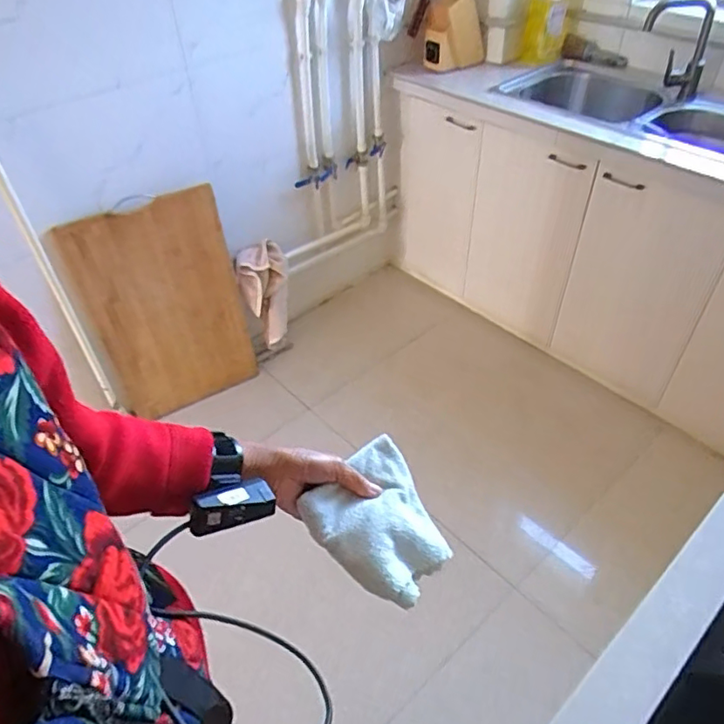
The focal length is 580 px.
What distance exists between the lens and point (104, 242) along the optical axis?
1416mm

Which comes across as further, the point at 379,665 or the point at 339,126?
the point at 339,126

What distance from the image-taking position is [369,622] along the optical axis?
1343 millimetres

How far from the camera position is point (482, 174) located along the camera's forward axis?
1775 millimetres

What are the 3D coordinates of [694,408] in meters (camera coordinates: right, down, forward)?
(0.910, 0.128, 1.582)

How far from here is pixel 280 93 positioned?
5.322 ft

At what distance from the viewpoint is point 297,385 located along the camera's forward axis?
1853mm

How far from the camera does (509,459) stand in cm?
165.7

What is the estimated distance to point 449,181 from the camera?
1898 mm

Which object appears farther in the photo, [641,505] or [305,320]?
[305,320]

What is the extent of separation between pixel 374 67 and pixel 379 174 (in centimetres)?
34.4

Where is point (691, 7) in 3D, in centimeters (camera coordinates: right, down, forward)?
(82.2, -88.6, 144.5)

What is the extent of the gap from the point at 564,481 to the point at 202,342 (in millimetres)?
1097

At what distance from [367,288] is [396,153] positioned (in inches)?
18.87

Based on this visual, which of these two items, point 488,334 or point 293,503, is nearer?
point 293,503

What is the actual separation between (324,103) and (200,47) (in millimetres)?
379

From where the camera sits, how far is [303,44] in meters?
1.56

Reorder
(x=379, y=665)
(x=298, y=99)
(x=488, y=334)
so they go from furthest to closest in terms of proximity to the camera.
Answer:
(x=488, y=334) > (x=298, y=99) > (x=379, y=665)

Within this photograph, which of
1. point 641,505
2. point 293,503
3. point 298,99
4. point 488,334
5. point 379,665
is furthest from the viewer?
point 488,334

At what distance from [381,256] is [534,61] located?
0.81 metres

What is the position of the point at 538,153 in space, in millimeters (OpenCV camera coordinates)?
(479, -567, 1569)

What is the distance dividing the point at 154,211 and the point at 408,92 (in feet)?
2.89

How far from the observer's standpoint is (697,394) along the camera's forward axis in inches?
61.62
